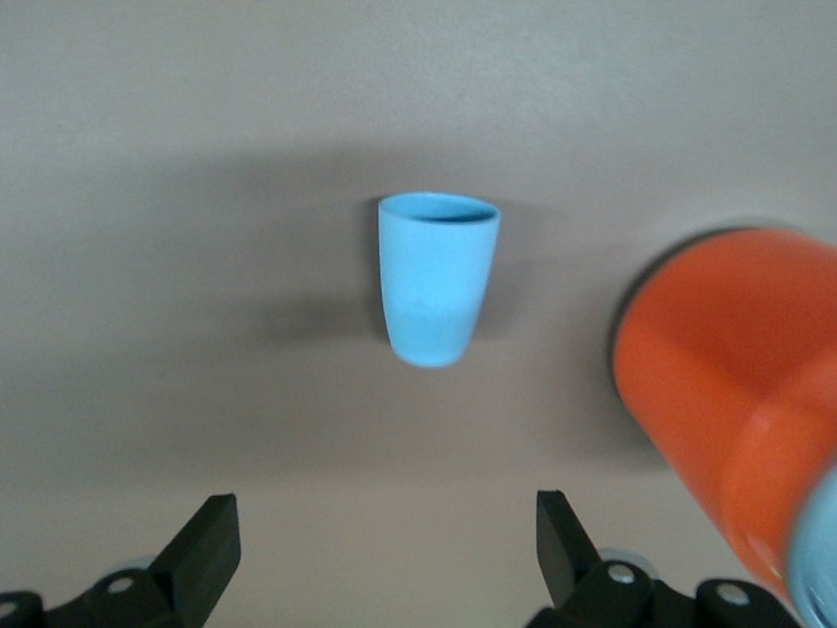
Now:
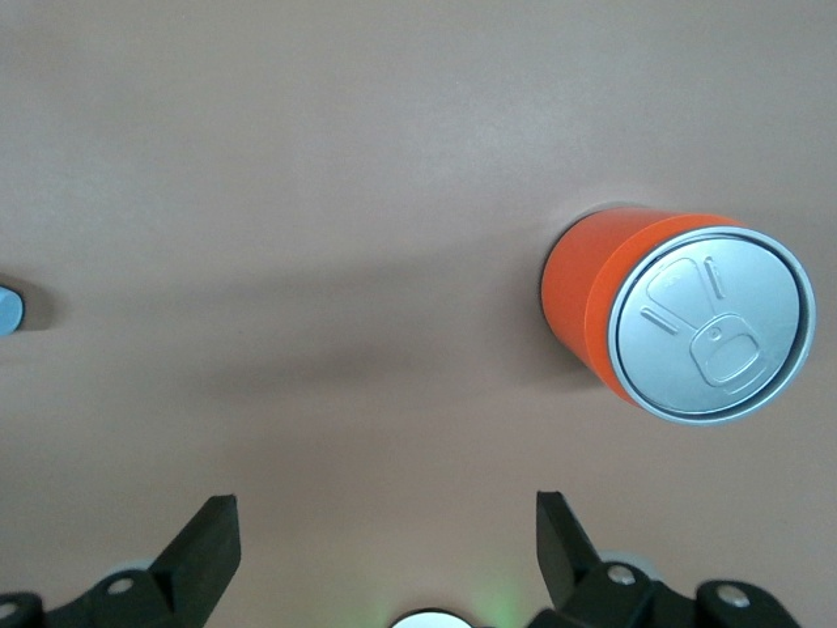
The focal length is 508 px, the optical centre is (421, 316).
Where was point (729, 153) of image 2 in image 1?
out of view
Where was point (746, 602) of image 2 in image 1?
on the gripper
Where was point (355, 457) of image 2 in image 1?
[329, 537]
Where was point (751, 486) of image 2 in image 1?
out of view
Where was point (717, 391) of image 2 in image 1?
out of view
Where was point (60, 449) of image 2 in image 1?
out of view
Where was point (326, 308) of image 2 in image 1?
[287, 350]
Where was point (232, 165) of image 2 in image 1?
[125, 124]
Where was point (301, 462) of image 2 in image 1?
[256, 540]
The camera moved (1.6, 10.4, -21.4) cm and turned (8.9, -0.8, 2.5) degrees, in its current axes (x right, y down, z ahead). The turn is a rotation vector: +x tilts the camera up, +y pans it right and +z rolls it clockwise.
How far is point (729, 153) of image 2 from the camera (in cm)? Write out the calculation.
Same point in image 1: out of view, so can't triangulate
Depth by eye ≈ 56.1 cm
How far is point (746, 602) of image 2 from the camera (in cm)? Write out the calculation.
Same point in image 1: it moves with the camera, so can't triangulate
Depth by eye ≈ 9.2 cm
